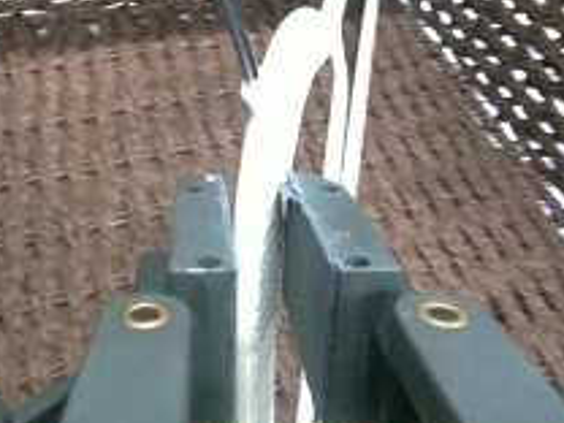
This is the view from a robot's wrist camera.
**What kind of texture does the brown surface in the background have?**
It has a woven, wicker-like texture.

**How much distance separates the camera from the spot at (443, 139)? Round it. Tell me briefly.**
28cm or so.

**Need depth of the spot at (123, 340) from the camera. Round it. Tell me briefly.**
Maybe 7cm.

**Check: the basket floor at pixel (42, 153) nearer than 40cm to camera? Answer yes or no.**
yes

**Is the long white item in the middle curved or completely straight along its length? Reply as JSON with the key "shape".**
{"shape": "curved"}

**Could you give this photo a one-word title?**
Gripper

